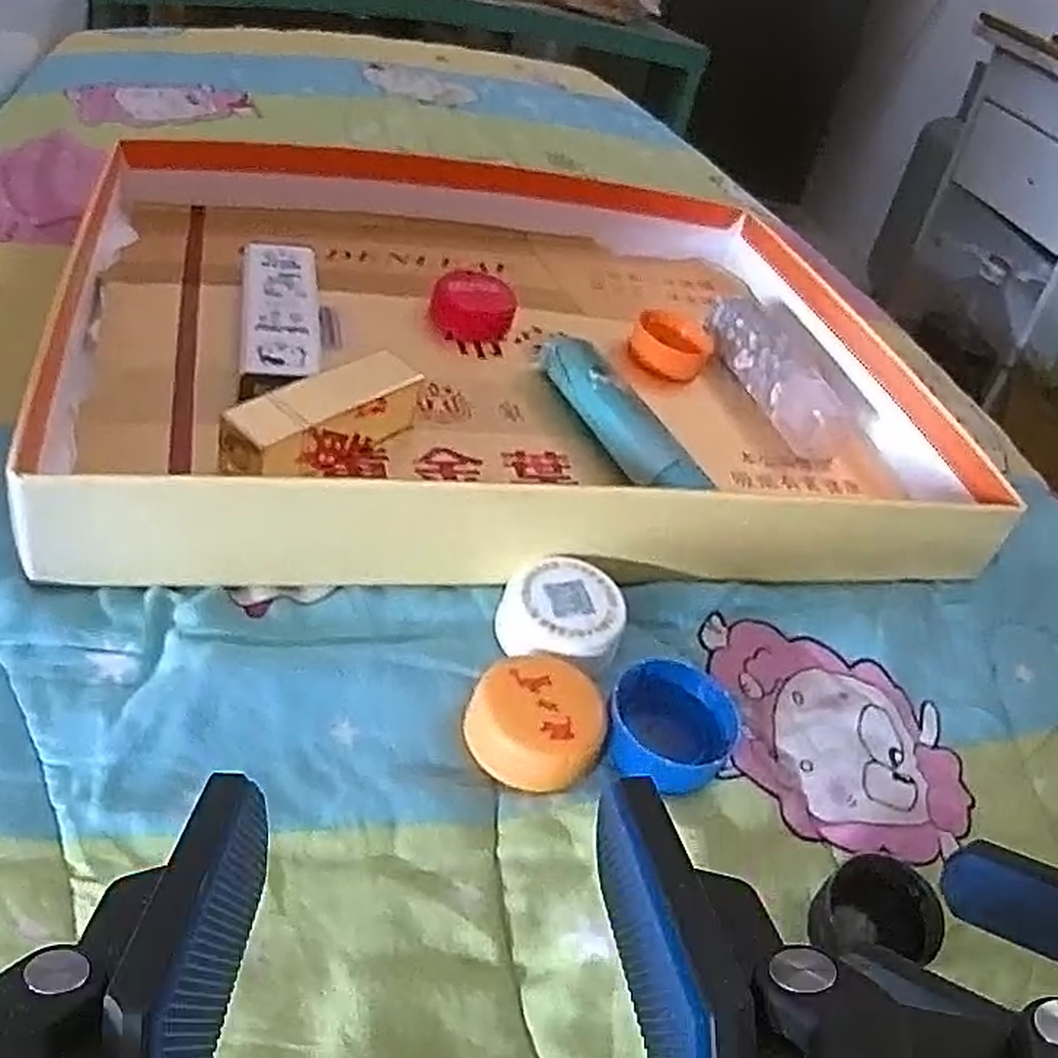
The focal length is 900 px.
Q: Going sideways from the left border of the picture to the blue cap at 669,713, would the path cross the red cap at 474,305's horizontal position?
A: Yes.
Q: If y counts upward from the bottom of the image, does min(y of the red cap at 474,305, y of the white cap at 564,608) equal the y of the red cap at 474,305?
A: No.
